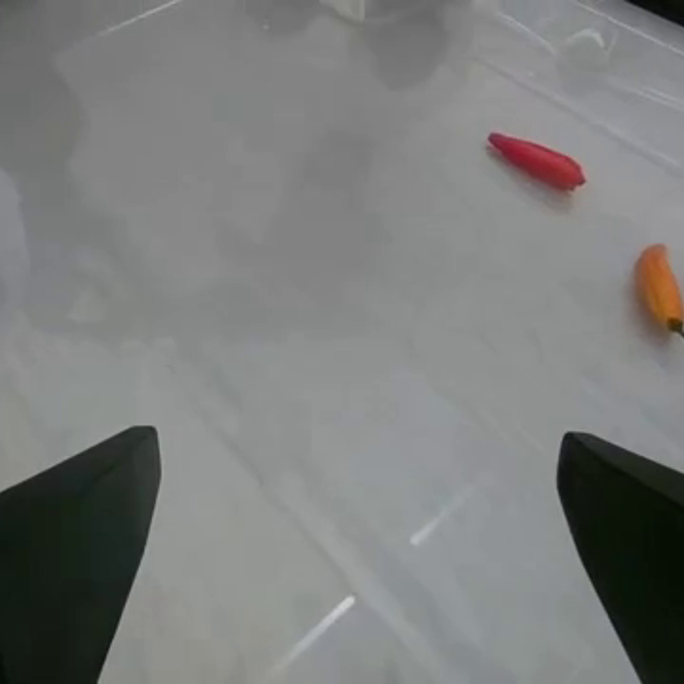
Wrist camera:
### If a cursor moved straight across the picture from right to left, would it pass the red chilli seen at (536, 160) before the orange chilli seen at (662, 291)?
no

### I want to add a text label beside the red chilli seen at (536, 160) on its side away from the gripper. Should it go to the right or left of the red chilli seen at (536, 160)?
right

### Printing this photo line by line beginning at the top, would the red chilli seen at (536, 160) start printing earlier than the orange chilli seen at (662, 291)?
yes

